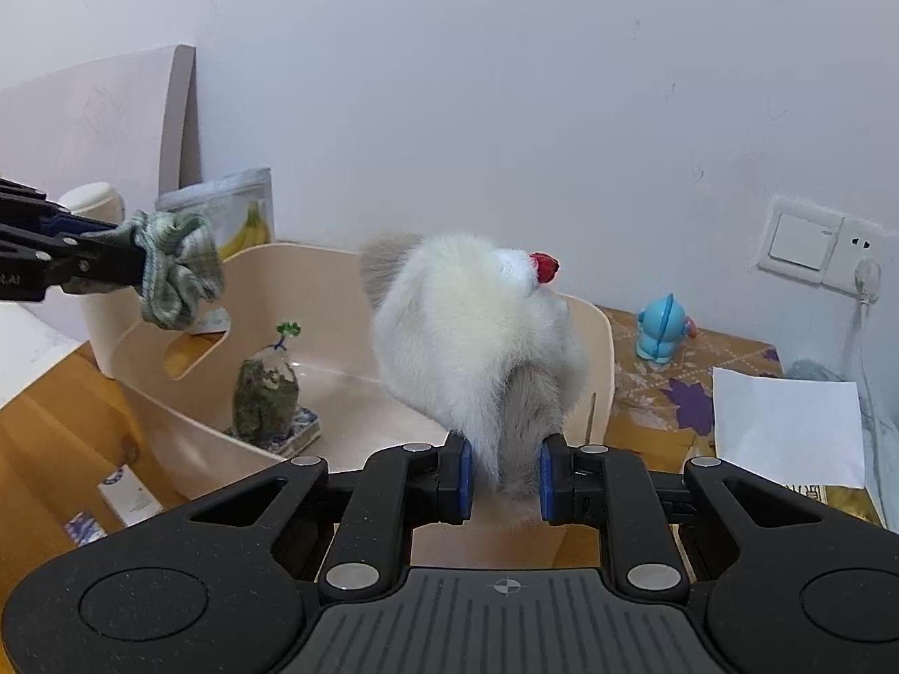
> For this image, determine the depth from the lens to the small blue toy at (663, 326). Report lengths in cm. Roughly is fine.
Roughly 49 cm from the viewpoint.
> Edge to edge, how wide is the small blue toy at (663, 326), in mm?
Looks like 54 mm.
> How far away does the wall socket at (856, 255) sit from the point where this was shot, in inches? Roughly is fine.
Around 19 in.
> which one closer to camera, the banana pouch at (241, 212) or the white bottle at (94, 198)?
The white bottle is closest.
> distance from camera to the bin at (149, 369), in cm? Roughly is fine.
Looks like 28 cm.
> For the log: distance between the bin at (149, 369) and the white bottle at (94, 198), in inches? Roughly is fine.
Close to 7 in.
